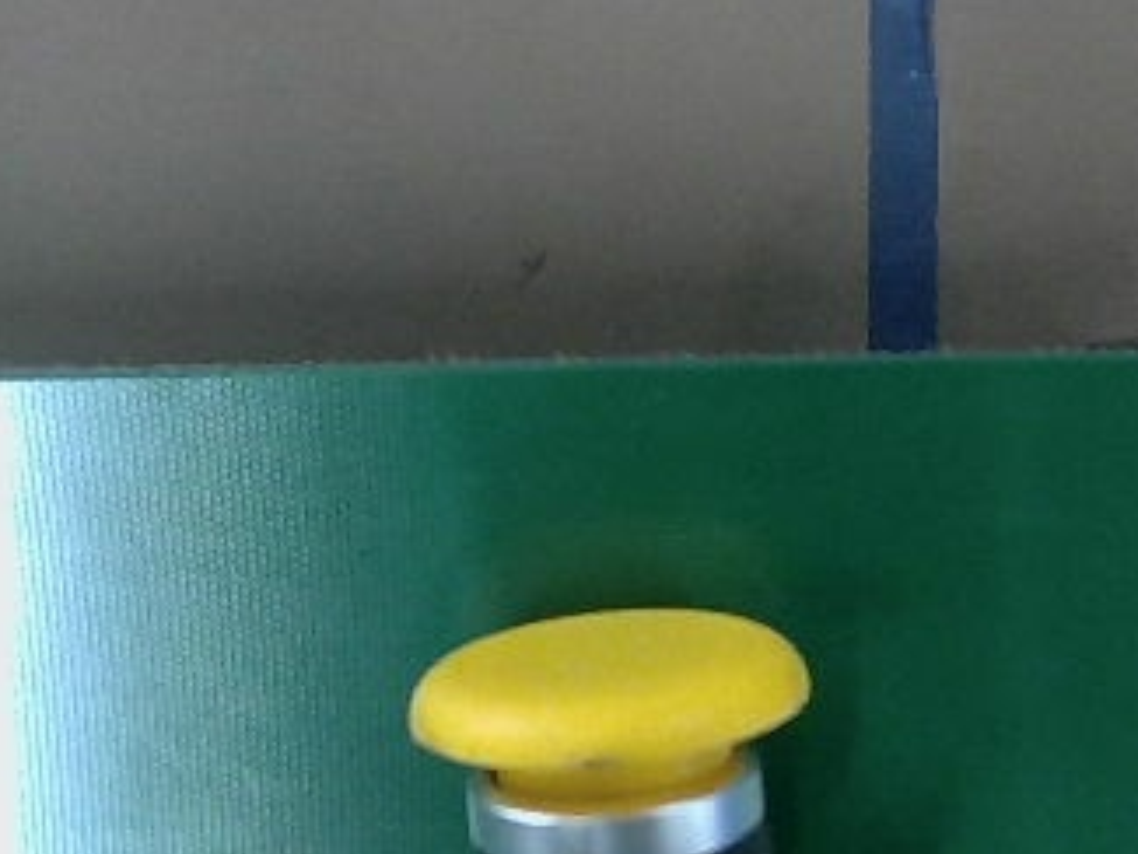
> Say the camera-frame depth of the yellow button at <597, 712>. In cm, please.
It's about 16.0 cm away.
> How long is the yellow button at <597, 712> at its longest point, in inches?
It's 1.6 in long.
